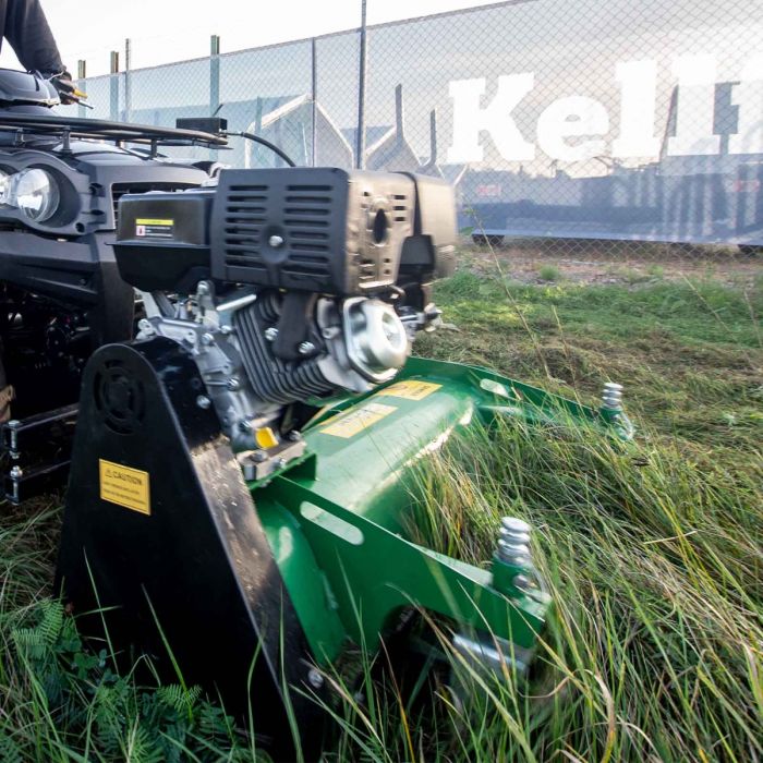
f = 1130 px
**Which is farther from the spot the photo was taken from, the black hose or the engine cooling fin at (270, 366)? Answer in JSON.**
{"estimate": "black hose"}

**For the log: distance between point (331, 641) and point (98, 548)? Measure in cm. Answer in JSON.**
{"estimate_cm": 31}

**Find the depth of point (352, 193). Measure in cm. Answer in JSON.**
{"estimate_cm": 124}

